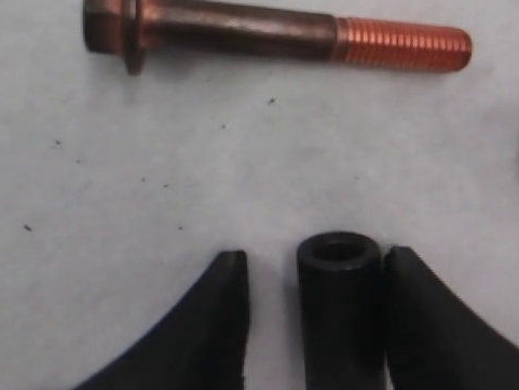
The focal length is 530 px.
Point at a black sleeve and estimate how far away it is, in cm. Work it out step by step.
Position in the image: (340, 315)
Edge pixels: (301, 320), (382, 318)
Size in the image = sqrt((382 - 301)^2 + (320 - 318)^2) = 81 px
Physical size: about 1.8 cm
Distance from the camera = focal length * physical size / size in the image = 530 * 1.8 / 81 = 11.8 cm
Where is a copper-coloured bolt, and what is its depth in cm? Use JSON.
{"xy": [274, 23], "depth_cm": 10.3}
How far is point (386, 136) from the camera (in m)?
0.12
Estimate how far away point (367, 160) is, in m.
0.12
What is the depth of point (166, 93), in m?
0.11
